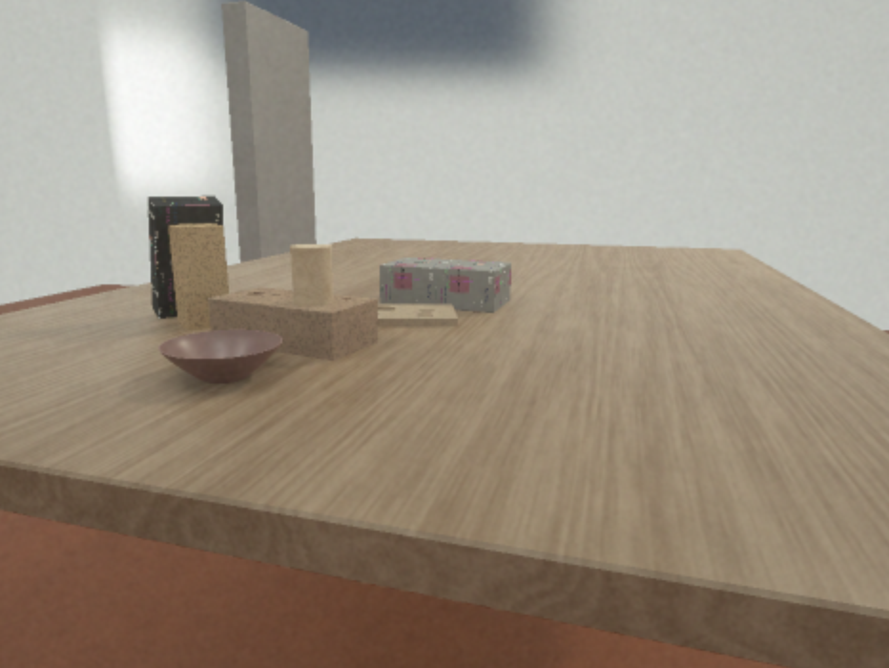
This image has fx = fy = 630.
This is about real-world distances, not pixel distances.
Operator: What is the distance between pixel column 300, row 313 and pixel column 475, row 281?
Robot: 240 mm
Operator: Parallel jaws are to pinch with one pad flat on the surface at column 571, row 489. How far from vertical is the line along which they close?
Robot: 0°
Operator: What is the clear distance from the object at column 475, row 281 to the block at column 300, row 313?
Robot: 153 mm
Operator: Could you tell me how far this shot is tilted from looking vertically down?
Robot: 77°
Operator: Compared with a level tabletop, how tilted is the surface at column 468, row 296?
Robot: 90°
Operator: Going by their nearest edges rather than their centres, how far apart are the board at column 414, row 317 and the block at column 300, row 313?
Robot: 45 mm
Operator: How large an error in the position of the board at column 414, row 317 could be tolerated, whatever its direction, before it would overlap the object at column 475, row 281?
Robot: 12 mm
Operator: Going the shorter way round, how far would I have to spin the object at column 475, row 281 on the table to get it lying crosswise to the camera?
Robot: 18°
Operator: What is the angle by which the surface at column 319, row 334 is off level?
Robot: 90°
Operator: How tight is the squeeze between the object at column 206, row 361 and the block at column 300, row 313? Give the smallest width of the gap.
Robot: 30 mm
